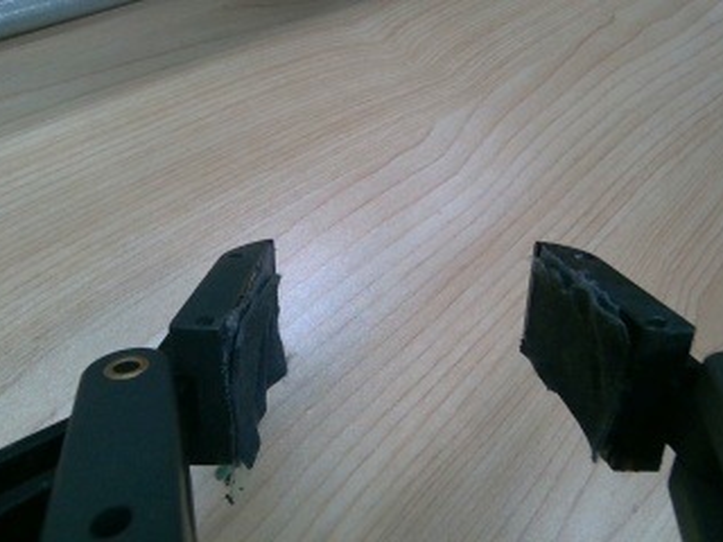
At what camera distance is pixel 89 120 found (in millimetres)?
163

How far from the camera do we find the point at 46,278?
136mm

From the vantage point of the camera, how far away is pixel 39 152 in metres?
0.153

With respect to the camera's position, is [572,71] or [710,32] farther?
[710,32]

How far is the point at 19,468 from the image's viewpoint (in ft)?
0.203

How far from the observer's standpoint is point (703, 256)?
0.201m

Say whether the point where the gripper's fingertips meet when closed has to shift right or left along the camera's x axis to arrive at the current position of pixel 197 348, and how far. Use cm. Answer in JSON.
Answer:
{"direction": "left", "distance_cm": 3.2}

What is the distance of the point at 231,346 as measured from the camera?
0.072 m

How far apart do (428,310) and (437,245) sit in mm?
26

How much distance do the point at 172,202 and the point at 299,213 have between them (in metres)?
0.041

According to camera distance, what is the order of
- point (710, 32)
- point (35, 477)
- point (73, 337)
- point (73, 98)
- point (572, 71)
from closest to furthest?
point (35, 477)
point (73, 337)
point (73, 98)
point (572, 71)
point (710, 32)

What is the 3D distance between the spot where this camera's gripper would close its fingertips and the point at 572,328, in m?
0.040

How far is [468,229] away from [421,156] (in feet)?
0.114

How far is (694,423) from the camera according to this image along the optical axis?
0.068m

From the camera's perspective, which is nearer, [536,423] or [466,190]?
[536,423]

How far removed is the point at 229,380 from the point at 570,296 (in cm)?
5.8

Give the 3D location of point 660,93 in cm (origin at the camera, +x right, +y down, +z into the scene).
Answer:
(15.1, -9.0, 24.8)

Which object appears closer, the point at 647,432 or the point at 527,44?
the point at 647,432

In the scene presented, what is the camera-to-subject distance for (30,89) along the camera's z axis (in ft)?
0.534

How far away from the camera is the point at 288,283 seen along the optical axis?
0.499 feet

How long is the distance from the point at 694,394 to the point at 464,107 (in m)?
0.165

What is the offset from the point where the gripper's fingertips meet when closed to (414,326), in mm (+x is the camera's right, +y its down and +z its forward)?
(8, 16, 44)

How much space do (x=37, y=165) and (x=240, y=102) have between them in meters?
0.071

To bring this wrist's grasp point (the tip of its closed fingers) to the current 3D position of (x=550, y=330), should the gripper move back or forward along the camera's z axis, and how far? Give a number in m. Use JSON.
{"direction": "back", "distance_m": 0.020}

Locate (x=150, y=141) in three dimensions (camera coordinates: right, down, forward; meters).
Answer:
(-0.072, -0.044, 0.165)

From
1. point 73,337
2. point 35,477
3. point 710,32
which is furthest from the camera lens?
point 710,32

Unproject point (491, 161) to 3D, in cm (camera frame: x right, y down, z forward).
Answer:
(5.2, -4.4, 19.7)
